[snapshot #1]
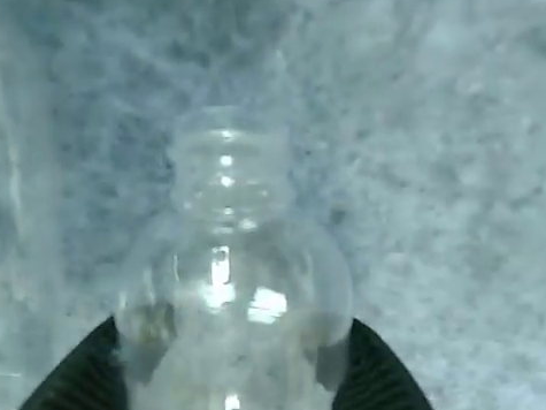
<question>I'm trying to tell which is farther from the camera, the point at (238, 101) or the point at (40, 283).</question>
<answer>the point at (40, 283)</answer>
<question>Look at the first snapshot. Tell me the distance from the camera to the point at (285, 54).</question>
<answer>about 9.5 cm</answer>
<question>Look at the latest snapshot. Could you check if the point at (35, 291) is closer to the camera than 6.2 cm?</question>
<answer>no</answer>
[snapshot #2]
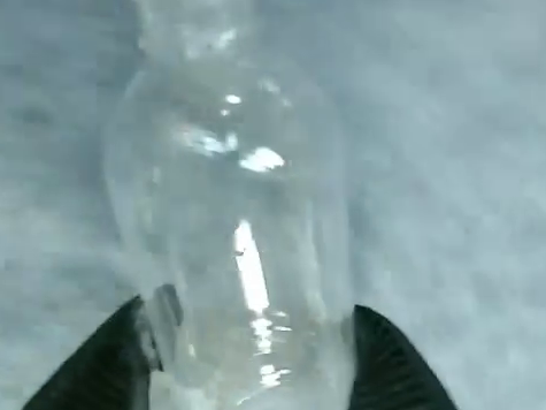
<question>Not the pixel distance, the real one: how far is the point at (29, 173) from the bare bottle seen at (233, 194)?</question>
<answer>about 5.2 cm</answer>
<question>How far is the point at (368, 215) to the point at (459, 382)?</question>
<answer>about 6.0 cm</answer>
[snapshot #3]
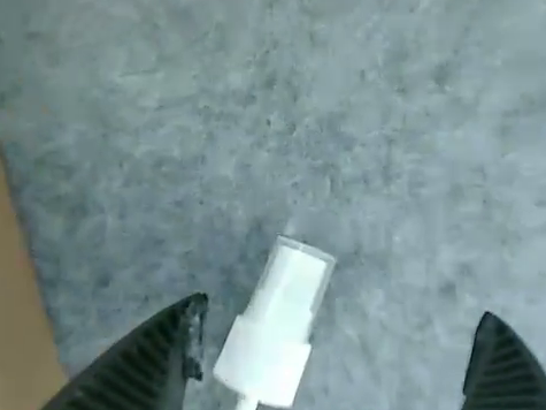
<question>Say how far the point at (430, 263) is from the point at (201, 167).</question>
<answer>about 7.8 cm</answer>
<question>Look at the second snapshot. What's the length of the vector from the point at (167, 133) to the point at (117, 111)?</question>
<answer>about 1.4 cm</answer>
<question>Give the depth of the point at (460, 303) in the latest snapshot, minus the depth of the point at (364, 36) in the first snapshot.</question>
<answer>6.7 cm</answer>
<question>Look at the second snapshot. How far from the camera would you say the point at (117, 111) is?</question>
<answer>about 11.6 cm</answer>
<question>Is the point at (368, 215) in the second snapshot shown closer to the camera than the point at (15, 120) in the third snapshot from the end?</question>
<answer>no</answer>
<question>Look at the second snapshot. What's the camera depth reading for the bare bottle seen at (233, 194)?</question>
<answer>about 11.6 cm</answer>
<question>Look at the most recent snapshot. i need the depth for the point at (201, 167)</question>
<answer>about 16.7 cm</answer>
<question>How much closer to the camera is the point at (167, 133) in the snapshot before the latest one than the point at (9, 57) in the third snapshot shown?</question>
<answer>6.1 cm</answer>
